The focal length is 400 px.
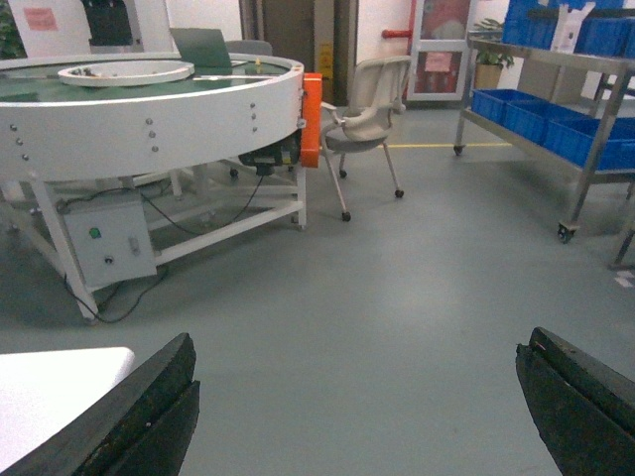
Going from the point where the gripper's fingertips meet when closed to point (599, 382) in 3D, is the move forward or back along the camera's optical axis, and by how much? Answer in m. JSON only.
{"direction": "back", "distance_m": 0.023}

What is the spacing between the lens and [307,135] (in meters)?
1.869

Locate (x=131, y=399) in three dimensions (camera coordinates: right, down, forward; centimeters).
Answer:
(-3.6, 2.8, 7.4)

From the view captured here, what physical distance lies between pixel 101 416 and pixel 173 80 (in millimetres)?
2034

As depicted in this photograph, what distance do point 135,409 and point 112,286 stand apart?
6.508ft

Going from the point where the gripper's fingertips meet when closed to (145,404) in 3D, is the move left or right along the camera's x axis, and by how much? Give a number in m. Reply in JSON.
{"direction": "left", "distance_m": 0.043}

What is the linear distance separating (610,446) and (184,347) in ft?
0.293

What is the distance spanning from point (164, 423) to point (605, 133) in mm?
2319

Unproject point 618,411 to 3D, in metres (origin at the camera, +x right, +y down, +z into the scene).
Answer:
(0.053, 0.029, 0.073)

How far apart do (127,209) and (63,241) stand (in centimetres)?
23.5

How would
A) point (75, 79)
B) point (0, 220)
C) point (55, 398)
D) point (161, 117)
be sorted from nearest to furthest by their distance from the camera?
point (55, 398) → point (161, 117) → point (75, 79) → point (0, 220)

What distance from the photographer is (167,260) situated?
1.728 m

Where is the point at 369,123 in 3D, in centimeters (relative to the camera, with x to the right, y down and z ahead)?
(23.7, -69.7, 222.1)

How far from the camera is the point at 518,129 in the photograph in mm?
2584

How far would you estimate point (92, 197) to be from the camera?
145.9 cm

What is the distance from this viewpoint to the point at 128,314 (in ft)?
5.390

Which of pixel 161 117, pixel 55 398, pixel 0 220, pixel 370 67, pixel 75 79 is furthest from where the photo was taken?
pixel 0 220

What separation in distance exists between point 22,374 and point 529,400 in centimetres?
48.2

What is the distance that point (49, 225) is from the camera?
1.351 m

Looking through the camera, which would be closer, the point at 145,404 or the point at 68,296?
the point at 145,404

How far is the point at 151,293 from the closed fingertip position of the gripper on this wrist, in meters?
1.855

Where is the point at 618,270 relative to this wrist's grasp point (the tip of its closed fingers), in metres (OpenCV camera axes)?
(1.417, 0.081, 1.850)

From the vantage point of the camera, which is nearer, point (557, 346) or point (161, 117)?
point (557, 346)

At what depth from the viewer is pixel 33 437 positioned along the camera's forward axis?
13.71 inches

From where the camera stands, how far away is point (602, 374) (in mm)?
79

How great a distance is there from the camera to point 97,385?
0.395 meters

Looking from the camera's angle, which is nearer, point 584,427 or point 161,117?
point 584,427
